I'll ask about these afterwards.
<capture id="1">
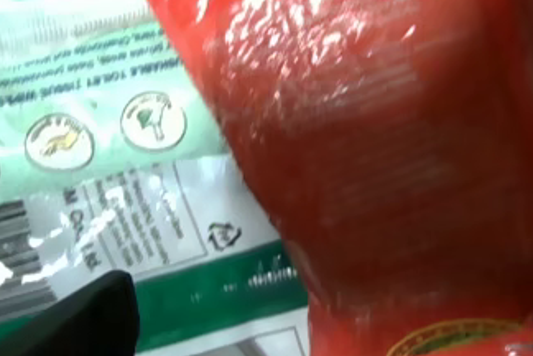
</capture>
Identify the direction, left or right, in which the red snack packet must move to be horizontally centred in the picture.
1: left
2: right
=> 1
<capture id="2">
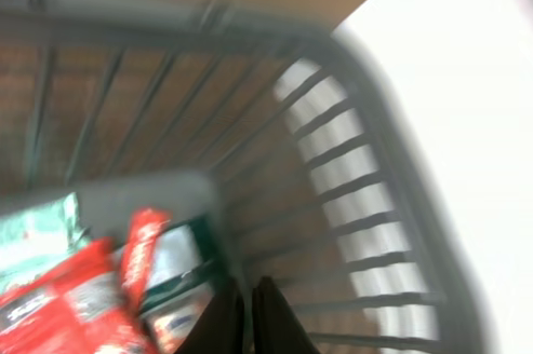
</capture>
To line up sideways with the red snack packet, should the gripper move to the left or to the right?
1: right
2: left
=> 2
